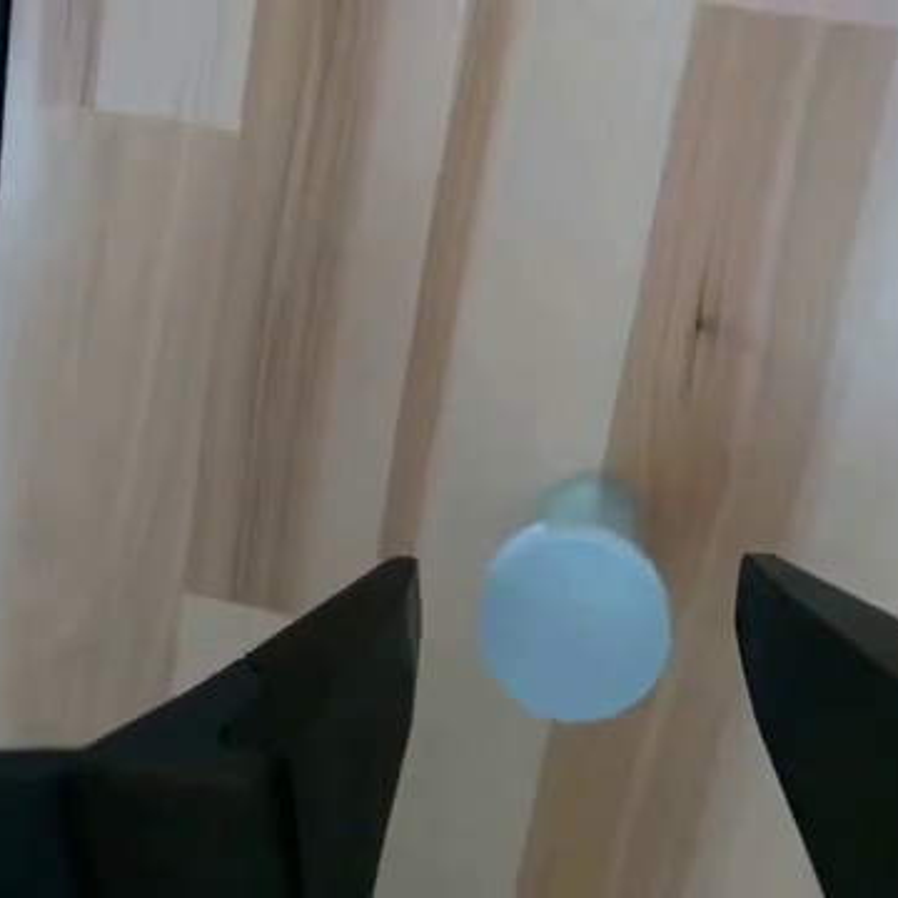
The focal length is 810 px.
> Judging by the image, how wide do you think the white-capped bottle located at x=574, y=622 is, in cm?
2.5 cm.
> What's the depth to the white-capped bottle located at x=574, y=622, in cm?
10.7 cm.
